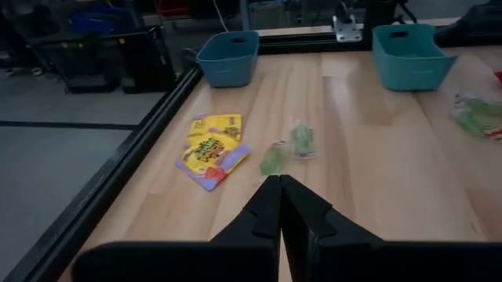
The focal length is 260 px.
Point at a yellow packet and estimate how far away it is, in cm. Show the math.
Position in the image: (215, 153)
Edge pixels: (194, 180), (229, 136)
Span in the image = sqrt((229 - 194)^2 + (180 - 136)^2) = 56 px
Physical span ≈ 7.8 cm
Distance from the camera = focal length * physical span / span in the image = 260 * 7.8 / 56 = 36.2 cm
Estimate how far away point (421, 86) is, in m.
0.39
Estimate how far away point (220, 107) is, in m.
0.44
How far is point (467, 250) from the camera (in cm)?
3.4
